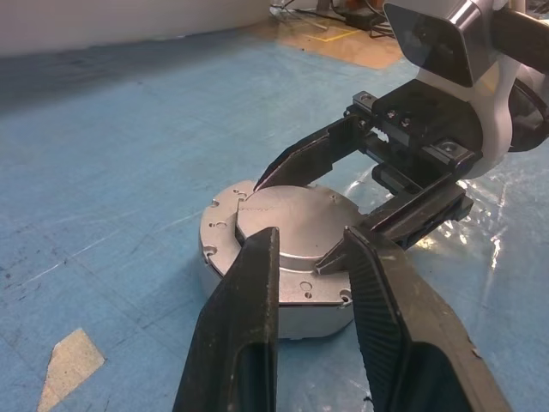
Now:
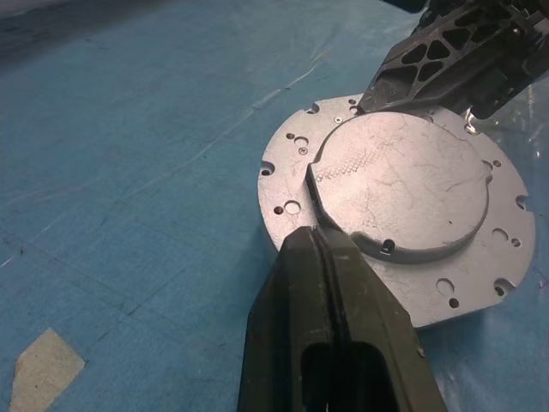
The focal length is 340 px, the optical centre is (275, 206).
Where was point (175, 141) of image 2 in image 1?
[200, 189]
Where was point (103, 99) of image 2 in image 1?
[145, 141]
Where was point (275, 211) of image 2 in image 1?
moved
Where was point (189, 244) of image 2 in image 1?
[198, 279]
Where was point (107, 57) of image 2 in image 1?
[153, 101]
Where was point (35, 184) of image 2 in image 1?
[81, 206]
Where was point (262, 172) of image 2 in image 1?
moved
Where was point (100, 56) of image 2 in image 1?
[148, 100]
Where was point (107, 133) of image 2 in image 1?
[145, 172]
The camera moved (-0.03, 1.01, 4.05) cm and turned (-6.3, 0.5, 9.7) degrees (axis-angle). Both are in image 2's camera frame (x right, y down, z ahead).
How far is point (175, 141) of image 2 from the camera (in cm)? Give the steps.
Same point in image 1: (200, 189)
Lens distortion: small
Without the rotation = (200, 189) rotated by (6.3, -0.5, -9.7) degrees = (191, 165)
Disparity in y = 165 - 141 = 24 px
Pixels from centre = 165 - 206 = -41 px
Depth = (focal length · move down - pixels from centre · move ahead) / disparity = (340 · 1.01 - (-41) · 4.05) / 24 = (343.4 - (-166.05)) / 24 = 509.45 / 24 = 21.2 cm
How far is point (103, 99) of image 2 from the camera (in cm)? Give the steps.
Same point in image 1: (145, 141)
Lens distortion: small
Without the rotation = (145, 141) rotated by (6.3, -0.5, -9.7) degrees = (126, 125)
Disparity in y = 125 - 99 = 26 px
Pixels from centre = 125 - 206 = -81 px
Depth = (focal length · move down - pixels from centre · move ahead) / disparity = (340 · 1.01 - (-81) · 4.05) / 26 = (343.4 - (-328.05)) / 26 = 671.45 / 26 = 25.8 cm
